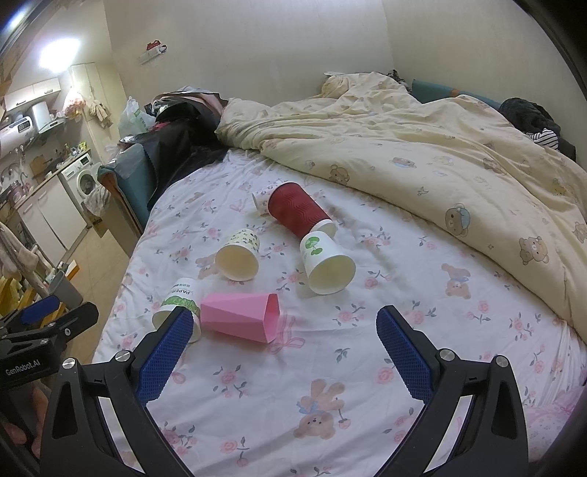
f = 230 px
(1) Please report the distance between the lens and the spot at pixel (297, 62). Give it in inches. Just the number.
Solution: 45.5
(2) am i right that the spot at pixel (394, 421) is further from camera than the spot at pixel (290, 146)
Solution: no
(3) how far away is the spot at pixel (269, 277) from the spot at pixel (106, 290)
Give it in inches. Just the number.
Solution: 53.4
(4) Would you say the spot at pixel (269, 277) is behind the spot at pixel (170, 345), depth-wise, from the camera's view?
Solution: yes
